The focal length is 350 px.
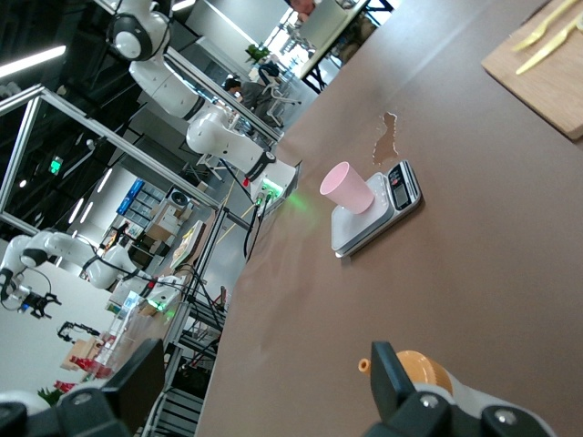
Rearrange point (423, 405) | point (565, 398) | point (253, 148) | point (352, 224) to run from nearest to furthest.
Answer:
point (423, 405)
point (565, 398)
point (352, 224)
point (253, 148)

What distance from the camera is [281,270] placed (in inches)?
36.15

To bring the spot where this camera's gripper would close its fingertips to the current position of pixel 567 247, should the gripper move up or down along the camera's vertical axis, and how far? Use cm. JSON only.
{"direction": "up", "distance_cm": 3.1}

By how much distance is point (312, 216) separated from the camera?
95.3 cm

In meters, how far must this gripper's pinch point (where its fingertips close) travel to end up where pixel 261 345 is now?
0.653

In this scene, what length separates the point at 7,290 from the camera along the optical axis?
1637 mm

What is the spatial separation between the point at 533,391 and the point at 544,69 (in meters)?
0.464

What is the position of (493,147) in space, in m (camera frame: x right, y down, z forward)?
(0.311, -0.114, 0.546)

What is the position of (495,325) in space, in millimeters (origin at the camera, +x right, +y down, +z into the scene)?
(221, 116, 384)

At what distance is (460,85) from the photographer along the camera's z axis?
730mm

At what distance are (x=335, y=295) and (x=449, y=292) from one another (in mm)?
241

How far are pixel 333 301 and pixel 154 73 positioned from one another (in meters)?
0.879

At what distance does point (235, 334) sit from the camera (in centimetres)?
92.2

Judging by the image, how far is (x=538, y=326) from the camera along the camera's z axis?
347 mm

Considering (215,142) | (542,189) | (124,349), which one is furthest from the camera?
(124,349)

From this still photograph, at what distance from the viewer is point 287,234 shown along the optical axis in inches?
40.38

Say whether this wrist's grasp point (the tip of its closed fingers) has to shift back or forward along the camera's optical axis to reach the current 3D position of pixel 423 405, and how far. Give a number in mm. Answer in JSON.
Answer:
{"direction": "back", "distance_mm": 62}

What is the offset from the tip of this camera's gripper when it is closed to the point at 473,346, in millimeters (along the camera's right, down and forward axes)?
(211, 81, 225)

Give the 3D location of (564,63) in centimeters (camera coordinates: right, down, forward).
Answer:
(38.9, -22.6, 50.3)

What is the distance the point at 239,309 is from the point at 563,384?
2.615 feet

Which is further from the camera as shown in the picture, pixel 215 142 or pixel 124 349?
pixel 124 349

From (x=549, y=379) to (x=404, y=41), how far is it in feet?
3.752

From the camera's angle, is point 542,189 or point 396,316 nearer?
point 542,189

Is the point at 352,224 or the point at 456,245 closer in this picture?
the point at 456,245

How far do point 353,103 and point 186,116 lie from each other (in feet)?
1.881

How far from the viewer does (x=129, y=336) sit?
2.094 m

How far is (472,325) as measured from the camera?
1.327ft
